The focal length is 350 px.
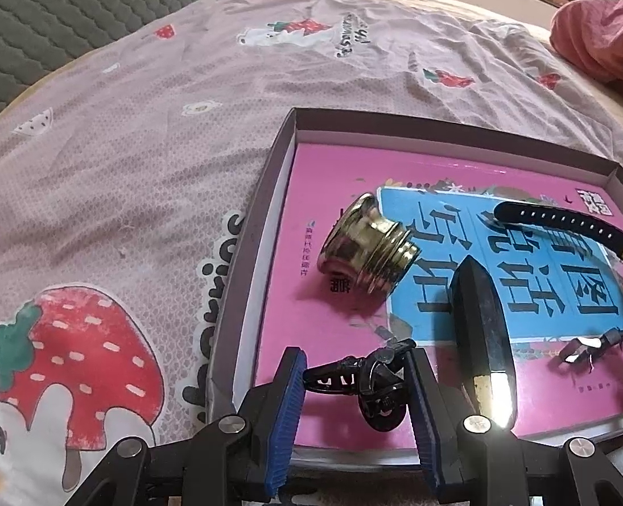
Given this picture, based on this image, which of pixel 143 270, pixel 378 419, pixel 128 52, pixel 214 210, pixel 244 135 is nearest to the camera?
pixel 378 419

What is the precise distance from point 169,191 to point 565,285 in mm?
253

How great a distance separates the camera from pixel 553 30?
0.715 metres

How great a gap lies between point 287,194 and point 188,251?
0.228ft

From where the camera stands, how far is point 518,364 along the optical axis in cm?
13.7

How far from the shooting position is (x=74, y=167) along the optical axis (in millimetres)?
231

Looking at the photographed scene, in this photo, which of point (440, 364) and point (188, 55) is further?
point (188, 55)

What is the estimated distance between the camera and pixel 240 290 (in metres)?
0.143

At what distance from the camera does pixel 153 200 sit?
0.206m

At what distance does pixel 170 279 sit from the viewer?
176 millimetres

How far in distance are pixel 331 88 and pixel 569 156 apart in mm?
243

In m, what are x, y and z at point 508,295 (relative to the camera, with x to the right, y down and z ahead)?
(0.103, 0.022, 0.164)

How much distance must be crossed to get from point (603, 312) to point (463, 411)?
154 millimetres

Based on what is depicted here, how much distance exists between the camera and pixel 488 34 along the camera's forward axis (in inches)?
24.61

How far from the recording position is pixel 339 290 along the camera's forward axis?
167 mm

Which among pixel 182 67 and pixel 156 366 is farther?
pixel 182 67

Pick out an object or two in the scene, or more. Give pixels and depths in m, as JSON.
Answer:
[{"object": "pink book", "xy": [319, 196], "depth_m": 0.215}, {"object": "tray", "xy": [273, 173], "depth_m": 0.198}, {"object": "pink sheet", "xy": [137, 105], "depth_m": 0.303}, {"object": "black clip", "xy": [370, 384], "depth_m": 0.110}, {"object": "brass fitting", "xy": [370, 247], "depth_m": 0.143}, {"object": "dark pointed block", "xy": [481, 327], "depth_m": 0.129}]

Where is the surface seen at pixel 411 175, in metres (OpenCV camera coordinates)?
(0.069, -0.055, 0.235)
